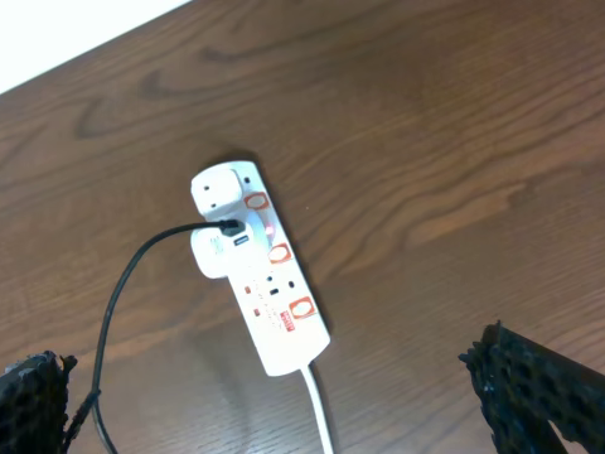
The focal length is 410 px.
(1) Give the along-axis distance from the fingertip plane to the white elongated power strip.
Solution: About 0.244 metres
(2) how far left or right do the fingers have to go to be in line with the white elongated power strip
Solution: Left by 0.009 metres
